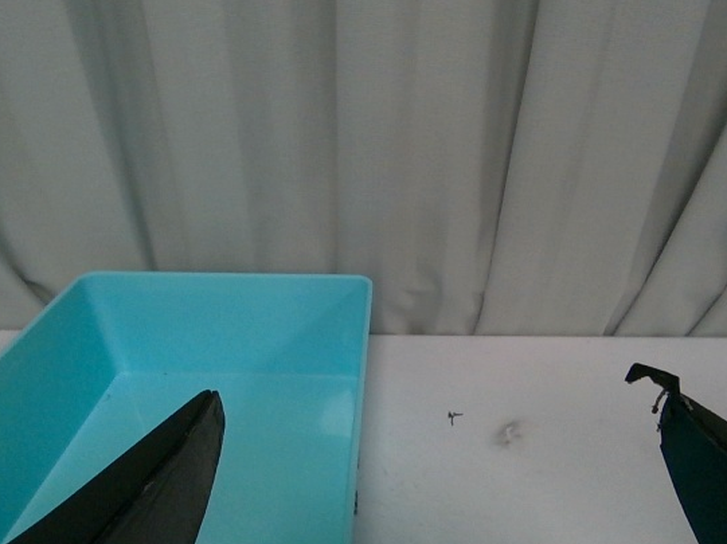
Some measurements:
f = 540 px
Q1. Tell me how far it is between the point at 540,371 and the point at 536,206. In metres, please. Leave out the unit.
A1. 0.161

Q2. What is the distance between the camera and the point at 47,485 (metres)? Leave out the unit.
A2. 0.387

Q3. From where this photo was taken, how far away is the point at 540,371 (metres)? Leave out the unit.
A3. 0.495

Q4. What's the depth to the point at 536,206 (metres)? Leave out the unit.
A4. 0.432

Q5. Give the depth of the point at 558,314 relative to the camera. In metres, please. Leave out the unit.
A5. 0.517

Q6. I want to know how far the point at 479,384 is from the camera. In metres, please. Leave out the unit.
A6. 0.478

